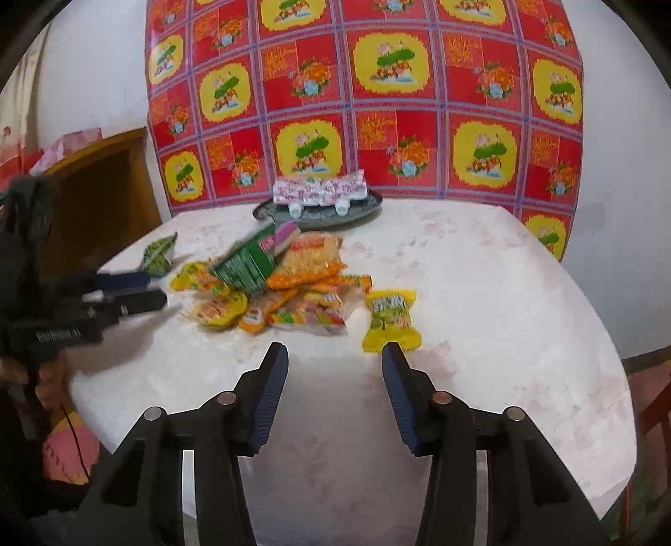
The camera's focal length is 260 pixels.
Point [191, 87] is how far from the camera, in millimetres? Number only. 334
Is there a white round table in this image? Yes.
point [389, 356] further than 80 millimetres from cam Yes.
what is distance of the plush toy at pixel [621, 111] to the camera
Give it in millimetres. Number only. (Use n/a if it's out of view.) n/a
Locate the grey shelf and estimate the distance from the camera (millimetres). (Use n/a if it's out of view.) n/a
